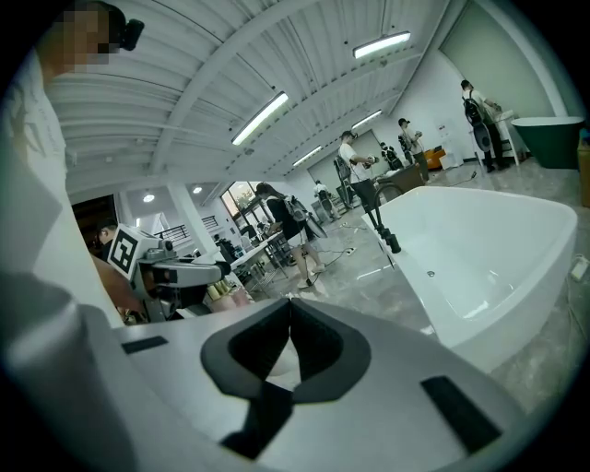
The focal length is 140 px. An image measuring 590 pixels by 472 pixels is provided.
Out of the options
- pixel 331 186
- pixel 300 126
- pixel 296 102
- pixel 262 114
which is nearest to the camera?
pixel 262 114

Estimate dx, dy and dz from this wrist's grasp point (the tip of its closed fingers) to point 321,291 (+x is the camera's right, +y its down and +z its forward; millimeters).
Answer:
(326, 658, 1480)

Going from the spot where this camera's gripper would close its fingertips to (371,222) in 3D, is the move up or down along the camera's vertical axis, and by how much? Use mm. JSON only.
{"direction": "up", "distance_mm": 141}

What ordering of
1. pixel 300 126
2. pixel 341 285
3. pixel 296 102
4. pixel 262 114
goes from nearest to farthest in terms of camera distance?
pixel 341 285
pixel 262 114
pixel 296 102
pixel 300 126

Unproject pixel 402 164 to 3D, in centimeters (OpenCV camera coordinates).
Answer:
(178.3, -113.0, 183.7)

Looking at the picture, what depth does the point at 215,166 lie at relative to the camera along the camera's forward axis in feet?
9.16

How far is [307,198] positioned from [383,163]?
10.138 feet

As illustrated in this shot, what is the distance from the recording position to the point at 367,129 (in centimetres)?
396.5

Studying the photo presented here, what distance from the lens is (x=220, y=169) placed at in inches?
119.40

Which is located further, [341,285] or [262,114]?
[262,114]

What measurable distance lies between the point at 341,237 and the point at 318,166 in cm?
294.5

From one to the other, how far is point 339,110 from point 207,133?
136.97 inches

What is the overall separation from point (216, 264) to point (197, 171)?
3361 mm

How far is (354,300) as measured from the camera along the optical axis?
46.52 inches

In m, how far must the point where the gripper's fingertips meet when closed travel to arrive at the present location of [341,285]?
1.58

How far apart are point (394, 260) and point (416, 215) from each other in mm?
1056

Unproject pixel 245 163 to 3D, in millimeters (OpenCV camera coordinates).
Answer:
(-1370, -1933, 3554)

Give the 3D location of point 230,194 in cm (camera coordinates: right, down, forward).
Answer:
(-226.2, -137.2, 460.9)

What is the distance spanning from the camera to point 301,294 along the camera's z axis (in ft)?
5.77

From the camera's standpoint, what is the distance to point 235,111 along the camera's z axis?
5.612 feet

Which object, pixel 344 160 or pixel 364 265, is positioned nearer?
pixel 364 265

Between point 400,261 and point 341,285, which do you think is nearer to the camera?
point 400,261

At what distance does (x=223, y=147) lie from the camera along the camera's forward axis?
2.40 metres

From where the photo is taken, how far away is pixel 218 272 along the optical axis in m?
0.18

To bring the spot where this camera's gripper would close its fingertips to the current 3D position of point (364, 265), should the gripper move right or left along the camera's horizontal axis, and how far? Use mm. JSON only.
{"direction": "right", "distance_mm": 853}

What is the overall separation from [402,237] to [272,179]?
13.923 feet

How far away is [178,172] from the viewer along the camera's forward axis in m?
2.08
